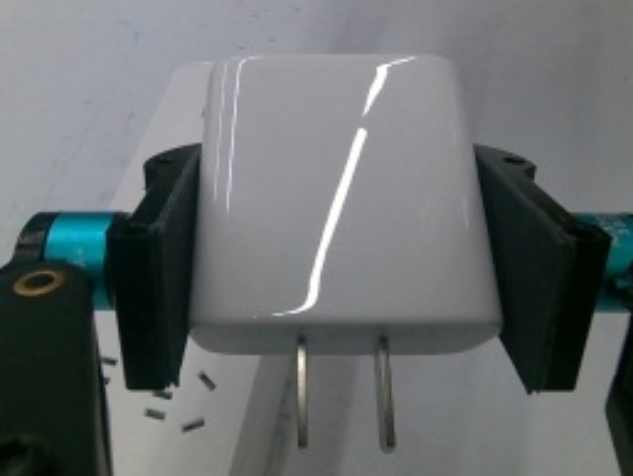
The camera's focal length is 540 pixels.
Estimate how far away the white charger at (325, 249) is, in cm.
7.6
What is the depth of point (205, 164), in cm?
8.1
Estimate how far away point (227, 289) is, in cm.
7.0
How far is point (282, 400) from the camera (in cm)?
19.1
